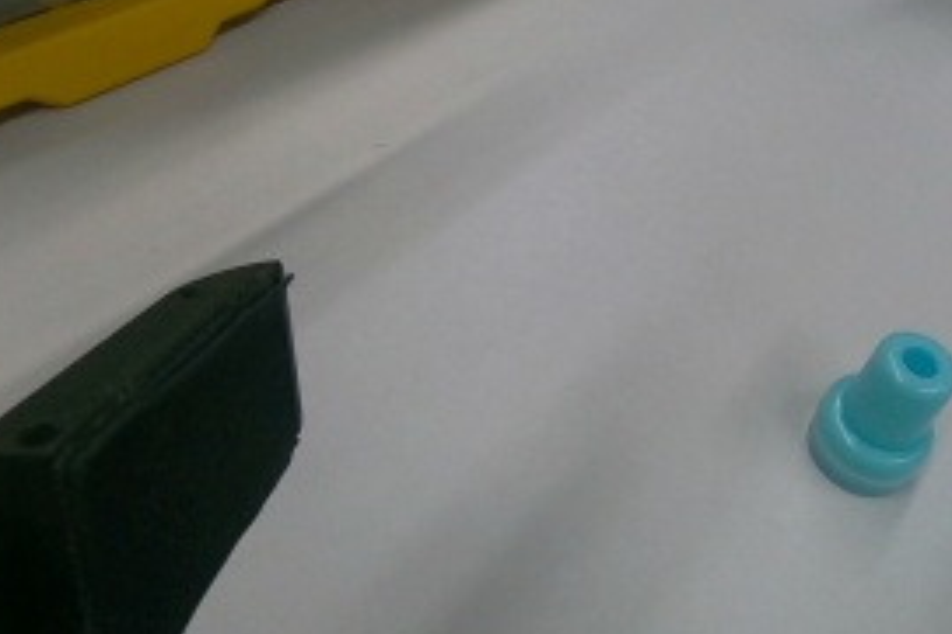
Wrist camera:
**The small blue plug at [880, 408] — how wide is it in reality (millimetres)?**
25 millimetres.

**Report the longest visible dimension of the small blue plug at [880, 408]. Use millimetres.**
40 millimetres.

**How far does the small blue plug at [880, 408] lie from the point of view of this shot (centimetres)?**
16.2 centimetres.

